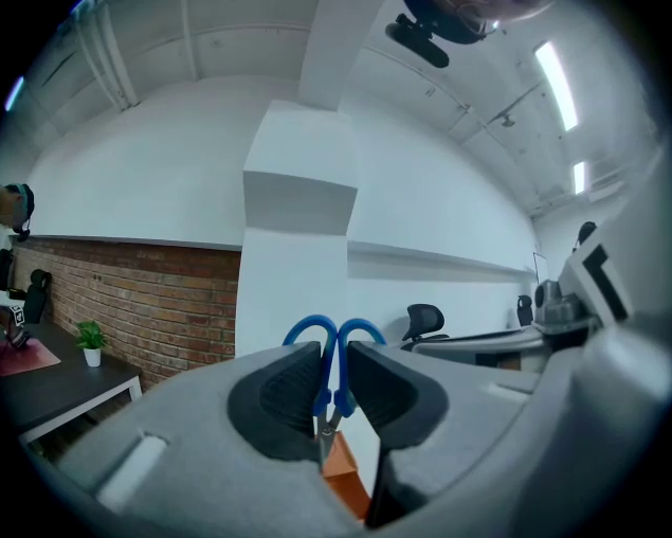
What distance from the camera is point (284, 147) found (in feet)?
1.58

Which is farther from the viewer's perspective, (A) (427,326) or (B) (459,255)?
(B) (459,255)

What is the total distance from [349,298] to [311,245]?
0.36 metres

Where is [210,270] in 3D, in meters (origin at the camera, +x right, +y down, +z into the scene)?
(-0.600, 0.010, 0.649)

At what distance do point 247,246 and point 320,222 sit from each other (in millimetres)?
290

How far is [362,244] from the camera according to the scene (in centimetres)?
72.9

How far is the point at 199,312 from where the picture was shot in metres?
0.61

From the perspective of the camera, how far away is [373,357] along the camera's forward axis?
8.5 centimetres

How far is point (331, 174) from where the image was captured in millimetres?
517

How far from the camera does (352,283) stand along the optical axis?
832 millimetres

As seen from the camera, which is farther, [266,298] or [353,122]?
[353,122]

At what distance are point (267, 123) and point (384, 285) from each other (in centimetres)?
97.2

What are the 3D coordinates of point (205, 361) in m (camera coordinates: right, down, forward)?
(-0.618, 0.444, 0.576)

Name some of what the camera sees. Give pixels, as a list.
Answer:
- blue-handled scissors (334, 348)

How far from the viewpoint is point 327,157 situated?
1.732 ft

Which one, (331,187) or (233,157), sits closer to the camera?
(331,187)

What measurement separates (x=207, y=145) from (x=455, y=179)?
6.094ft

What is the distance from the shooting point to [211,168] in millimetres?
583
